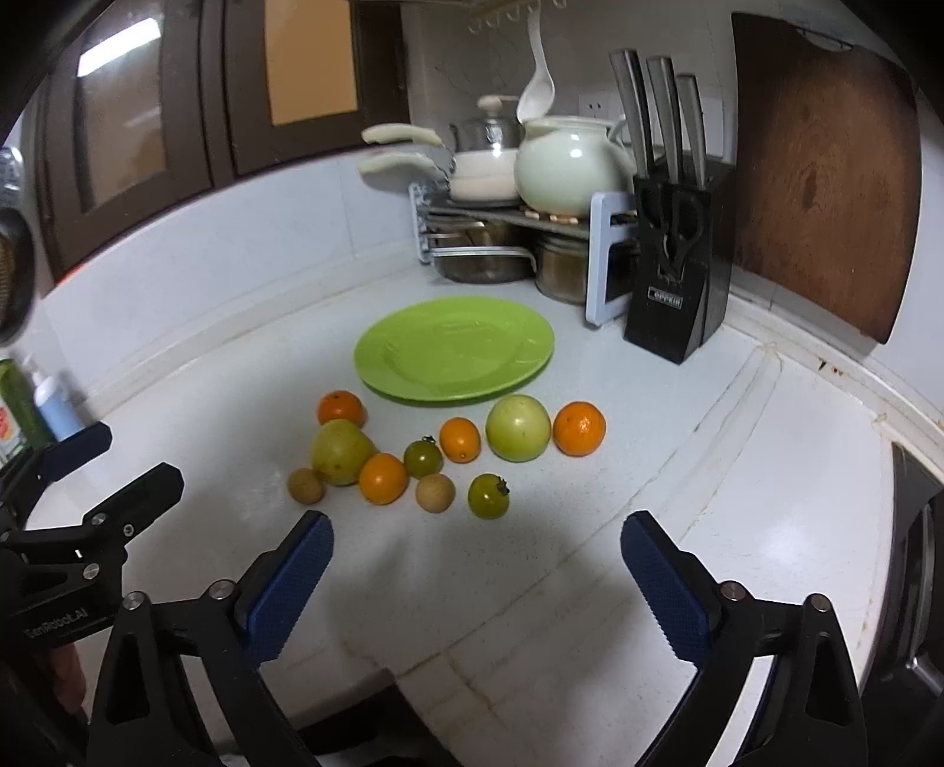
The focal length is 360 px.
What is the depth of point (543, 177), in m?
0.361
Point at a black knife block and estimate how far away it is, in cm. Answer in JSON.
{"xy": [677, 310], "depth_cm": 34.0}
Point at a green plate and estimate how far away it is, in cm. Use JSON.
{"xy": [443, 350], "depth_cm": 40.5}
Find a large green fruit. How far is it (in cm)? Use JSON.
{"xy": [342, 448], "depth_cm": 24.5}
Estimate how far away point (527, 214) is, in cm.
42.0
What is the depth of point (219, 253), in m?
0.440
